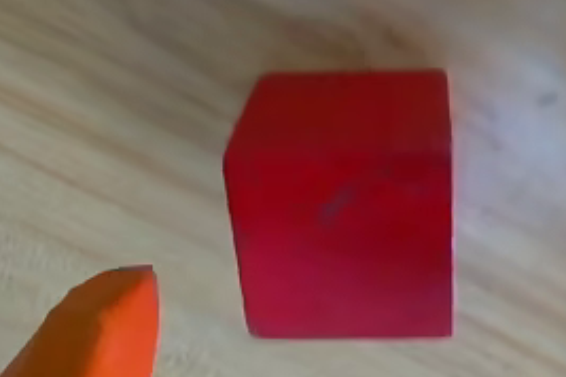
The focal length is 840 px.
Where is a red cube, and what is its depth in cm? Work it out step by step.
Pixel: (335, 157)
Edges: (230, 207), (450, 203)
Apparent span = sqrt((450 - 230)^2 + (207 - 203)^2) = 220 px
Physical span ≈ 3.5 cm
Distance = focal length * physical span / apparent span = 840 * 3.5 / 220 = 13.4 cm
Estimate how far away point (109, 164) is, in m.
0.19
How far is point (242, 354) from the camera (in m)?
0.22
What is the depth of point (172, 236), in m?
0.20
